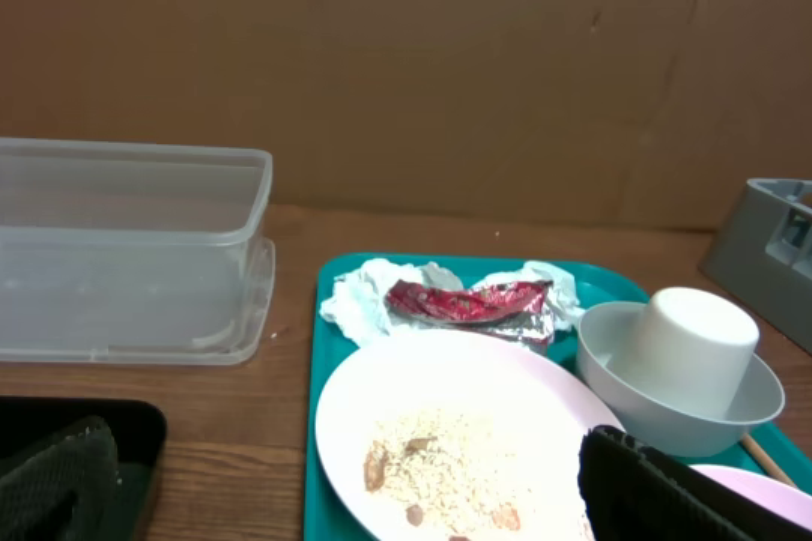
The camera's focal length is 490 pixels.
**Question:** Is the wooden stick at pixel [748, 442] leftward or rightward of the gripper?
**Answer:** Right.

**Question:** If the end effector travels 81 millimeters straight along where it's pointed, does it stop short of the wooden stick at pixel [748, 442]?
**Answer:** Yes.

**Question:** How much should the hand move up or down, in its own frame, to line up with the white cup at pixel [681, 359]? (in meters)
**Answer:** Down by 0.098 meters.

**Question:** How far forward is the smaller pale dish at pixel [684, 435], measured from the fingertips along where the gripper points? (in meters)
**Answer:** Around 0.140 meters.

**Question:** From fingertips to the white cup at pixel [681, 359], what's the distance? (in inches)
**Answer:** Around 10.6 inches.

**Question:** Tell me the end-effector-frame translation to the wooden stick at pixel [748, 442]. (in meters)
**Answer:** Right by 0.249 meters, down by 0.156 meters and forward by 0.154 meters.

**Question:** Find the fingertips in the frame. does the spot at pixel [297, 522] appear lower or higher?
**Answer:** Lower.

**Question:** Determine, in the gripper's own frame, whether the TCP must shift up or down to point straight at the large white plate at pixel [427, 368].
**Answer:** Down.

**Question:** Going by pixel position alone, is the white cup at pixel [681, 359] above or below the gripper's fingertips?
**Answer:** Above.

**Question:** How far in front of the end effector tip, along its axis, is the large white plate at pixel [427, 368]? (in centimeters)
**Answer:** Around 19.9 centimeters.

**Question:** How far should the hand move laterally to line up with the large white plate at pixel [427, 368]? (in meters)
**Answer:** Right by 0.053 meters.

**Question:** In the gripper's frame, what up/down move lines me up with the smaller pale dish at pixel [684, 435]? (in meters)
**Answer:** Down by 0.136 meters.

